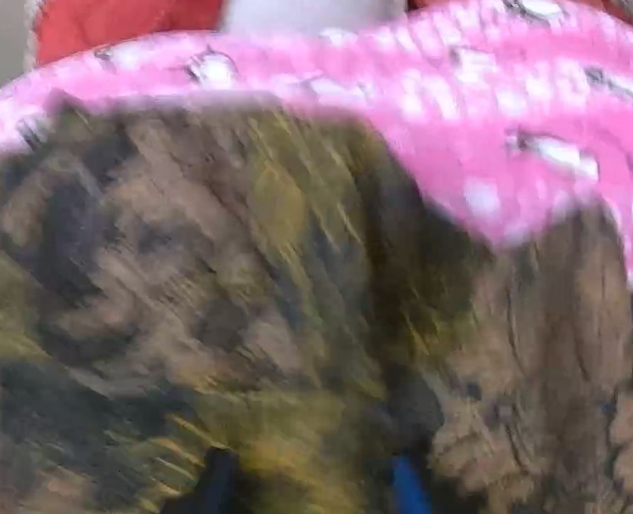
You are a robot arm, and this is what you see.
[request] Compare pixel (x=541, y=76) with pixel (x=103, y=218): which one is closer to the camera?
[reply] That's pixel (x=103, y=218).
[request] Depth of the pink blanket at (x=578, y=139) from the viewer in mm?
[reply] It's roughly 169 millimeters from the lens.
[request] Is pixel (x=172, y=125) out past 100 millimeters from the camera?
[reply] Yes.
[request] What's the camera's distance to pixel (x=106, y=163) in mm?
[reply] That's 169 millimeters.
[request] Estimate the distance that separates pixel (x=618, y=493) and the pink blanket at (x=578, y=139). Give it in mm.
[reply] Best guess: 160 millimeters.
[request] please estimate depth for pixel (x=618, y=493)
Give it in mm.
[reply] The camera is 61 millimeters from pixel (x=618, y=493).
